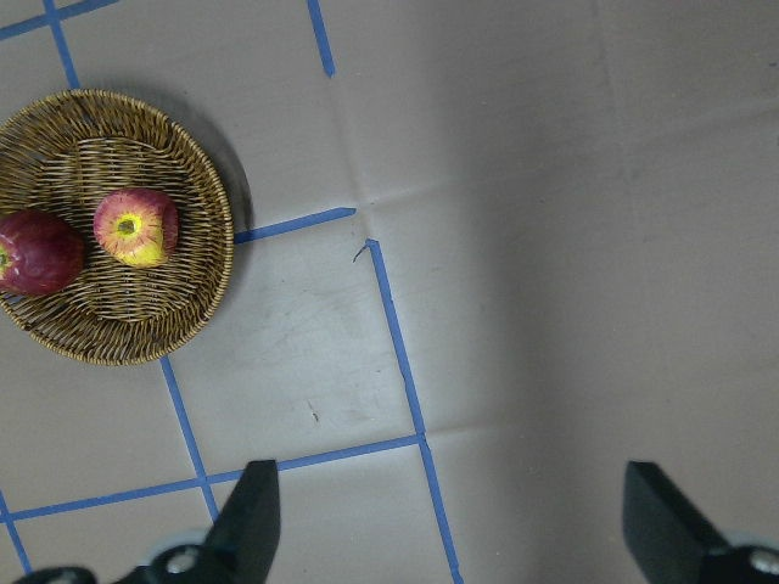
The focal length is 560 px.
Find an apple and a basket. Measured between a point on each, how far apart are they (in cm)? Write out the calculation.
Apple: at (136, 219), depth ≈ 48.5 cm
Basket: at (79, 145), depth ≈ 53.2 cm
Offset in the image plane ≈ 10.8 cm
Depth offset = 53.2 - 48.5 = 4.7 cm
Distance = √(offset in the image plane² + depth offset²) = √(10.8² + 4.7²) = 11.8 cm
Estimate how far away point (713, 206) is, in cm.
50.9
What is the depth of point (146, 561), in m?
0.620
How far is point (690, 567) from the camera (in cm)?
11.2
